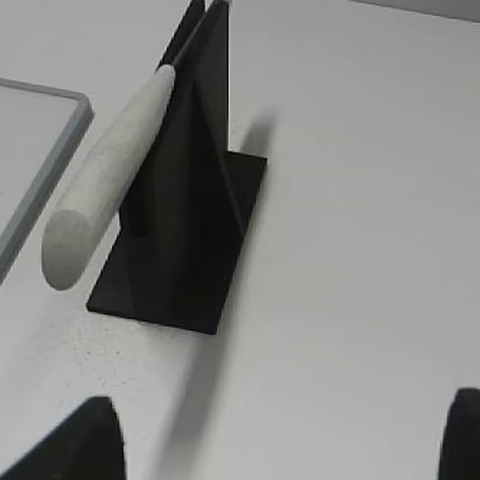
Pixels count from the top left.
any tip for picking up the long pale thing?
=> grip its thick end gently and lift slowly
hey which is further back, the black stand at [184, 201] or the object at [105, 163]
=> black stand
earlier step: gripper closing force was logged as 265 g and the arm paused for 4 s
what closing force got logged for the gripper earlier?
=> 265 g
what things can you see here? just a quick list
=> black stand, pale rod-like piece, grey-framed edge, dark gripper tips
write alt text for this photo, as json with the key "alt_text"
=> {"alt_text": "a pale, rounded piece with a slanted end resting on a black stand on a white surface"}
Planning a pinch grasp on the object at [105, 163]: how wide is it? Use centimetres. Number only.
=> 1.9
